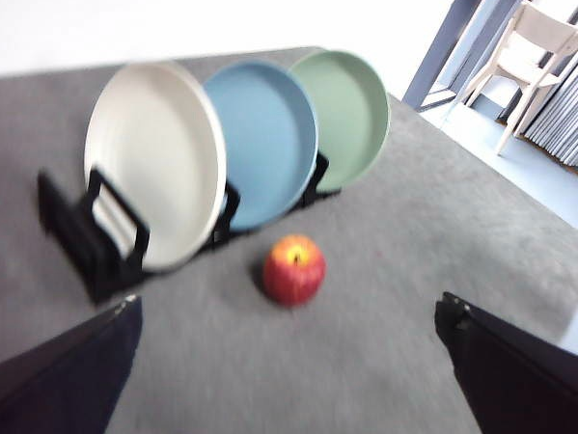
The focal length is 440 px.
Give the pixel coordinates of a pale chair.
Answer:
(531,51)

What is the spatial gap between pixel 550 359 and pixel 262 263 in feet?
1.511

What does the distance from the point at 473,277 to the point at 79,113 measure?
624 mm

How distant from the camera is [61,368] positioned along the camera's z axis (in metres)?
0.092

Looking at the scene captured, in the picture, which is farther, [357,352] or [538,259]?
[538,259]

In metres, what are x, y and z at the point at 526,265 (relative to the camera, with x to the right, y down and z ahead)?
(0.379, 0.078, 0.701)

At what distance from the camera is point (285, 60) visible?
3.192 ft

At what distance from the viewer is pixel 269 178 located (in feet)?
1.739

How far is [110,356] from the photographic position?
0.362 ft

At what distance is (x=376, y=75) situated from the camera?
0.616 meters

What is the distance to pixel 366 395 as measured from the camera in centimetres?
45.3

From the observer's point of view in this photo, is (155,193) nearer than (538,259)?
Yes

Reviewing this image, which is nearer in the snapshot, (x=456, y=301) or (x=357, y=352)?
(x=456, y=301)

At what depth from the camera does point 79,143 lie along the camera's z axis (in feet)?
1.983

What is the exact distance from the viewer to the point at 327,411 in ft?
1.405

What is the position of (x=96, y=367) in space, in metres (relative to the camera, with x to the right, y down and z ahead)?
(-0.046, 0.036, 0.105)

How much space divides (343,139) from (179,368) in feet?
1.268
